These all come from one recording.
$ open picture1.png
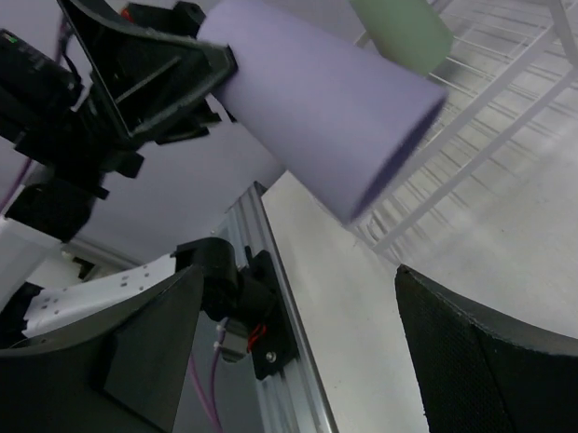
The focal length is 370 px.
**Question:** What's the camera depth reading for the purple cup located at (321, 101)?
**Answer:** about 0.164 m

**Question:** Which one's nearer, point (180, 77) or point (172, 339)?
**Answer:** point (172, 339)

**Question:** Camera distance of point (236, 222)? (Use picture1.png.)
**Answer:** about 0.714 m

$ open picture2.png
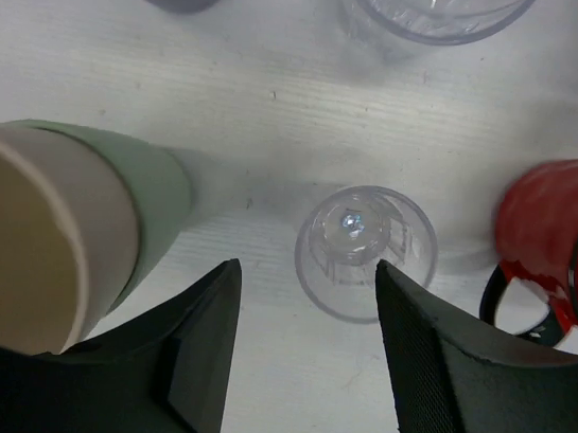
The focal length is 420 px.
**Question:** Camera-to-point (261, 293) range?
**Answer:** about 0.264 m

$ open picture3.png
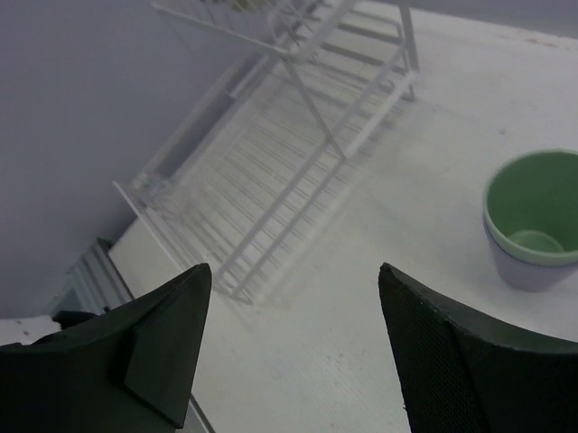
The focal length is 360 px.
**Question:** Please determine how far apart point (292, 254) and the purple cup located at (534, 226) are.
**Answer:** about 0.296 m

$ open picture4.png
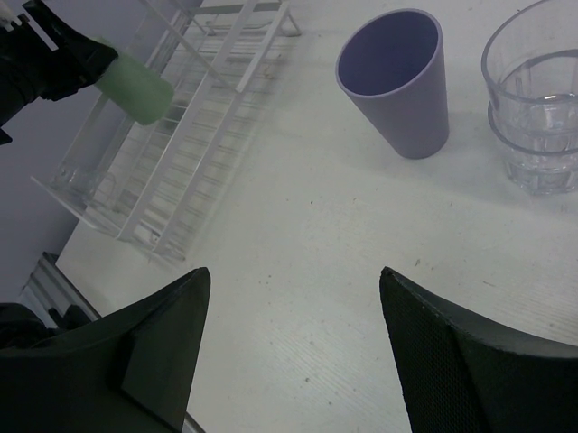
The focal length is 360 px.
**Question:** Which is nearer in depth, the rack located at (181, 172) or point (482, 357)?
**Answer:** point (482, 357)

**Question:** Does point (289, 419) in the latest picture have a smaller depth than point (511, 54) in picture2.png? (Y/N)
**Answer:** N

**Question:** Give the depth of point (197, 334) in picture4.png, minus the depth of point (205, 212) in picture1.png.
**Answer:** -0.646 m

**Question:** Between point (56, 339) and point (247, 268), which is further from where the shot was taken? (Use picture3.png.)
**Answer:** point (247, 268)

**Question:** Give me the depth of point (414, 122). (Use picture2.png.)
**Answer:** about 0.240 m

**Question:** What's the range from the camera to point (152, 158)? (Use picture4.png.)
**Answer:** about 0.634 m

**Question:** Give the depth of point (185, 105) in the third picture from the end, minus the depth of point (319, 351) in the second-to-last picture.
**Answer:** -0.197 m

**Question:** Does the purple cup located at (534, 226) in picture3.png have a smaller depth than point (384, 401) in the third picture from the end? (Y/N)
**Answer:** N

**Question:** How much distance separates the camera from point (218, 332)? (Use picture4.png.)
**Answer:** about 0.431 m

